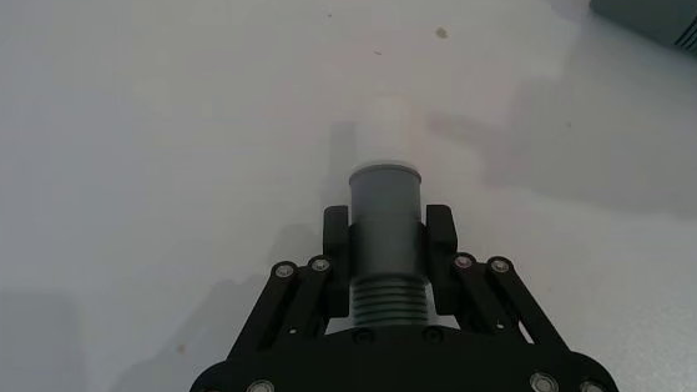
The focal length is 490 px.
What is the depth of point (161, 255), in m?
0.177
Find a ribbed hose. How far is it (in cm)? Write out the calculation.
Pixel: (384, 298)
Opposite edges: (352, 302), (425, 298)
Apparent span = √((425 − 352)² + (302 − 298)²) = 73 px
Physical span ≈ 2.3 cm
Depth = focal length × physical span / apparent span = 490 × 2.3 / 73 = 15.4 cm
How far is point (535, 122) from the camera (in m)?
0.206
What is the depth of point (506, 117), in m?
0.207
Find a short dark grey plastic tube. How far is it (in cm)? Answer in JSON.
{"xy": [675, 8], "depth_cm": 20.7}
